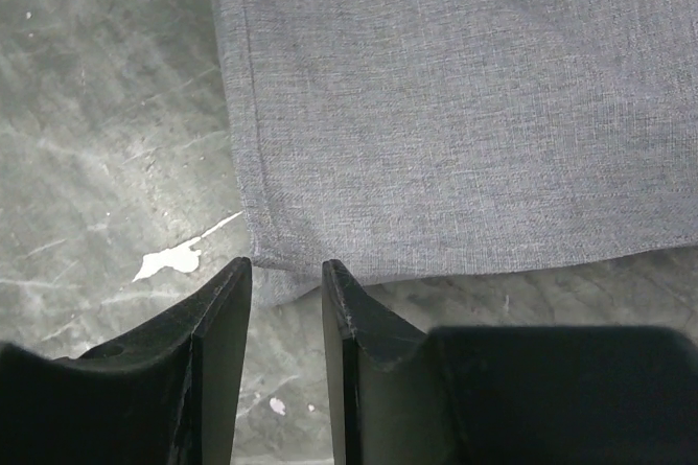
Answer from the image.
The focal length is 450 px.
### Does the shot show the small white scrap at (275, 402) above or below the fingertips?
Below

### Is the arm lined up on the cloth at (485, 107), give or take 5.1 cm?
No

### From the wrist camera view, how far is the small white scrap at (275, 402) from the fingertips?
8.7 cm

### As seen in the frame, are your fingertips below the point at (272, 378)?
No

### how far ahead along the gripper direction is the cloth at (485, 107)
6.7 cm

